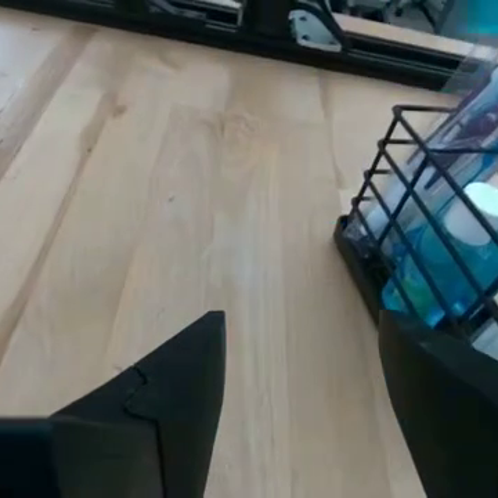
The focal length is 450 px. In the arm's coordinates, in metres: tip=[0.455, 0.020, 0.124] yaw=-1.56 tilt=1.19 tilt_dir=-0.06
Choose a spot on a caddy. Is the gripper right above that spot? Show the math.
Caddy: at (425, 237)
Going straight down, the gripper lands at: (236, 496)
Offset right in the image ≈ 0.082 m
Offset up in the image ≈ 0.103 m
Image right, in the arm's axes = (cos(yaw), sin(yaw)) = (cos(-1.56), sin(-1.56)) = (0.011, -1.000)
Image up, in the arm's axes = (-sin(yaw), cos(yaw)) = (1.000, 0.011)
Move = offset right × image right + offset up × image up = 0.082 × (0.011, -1.000) + 0.103 × (1.000, 0.011) = (0.104, -0.081) m
New position = tip + move = (0.455, 0.020) + (0.104, -0.081) = (0.559, -0.061) m
Distance to move = √(0.104² + (-0.081)²) = 0.132 m
Lined up (within 0.02 m)? 0.132 ≥ 0.02, so no
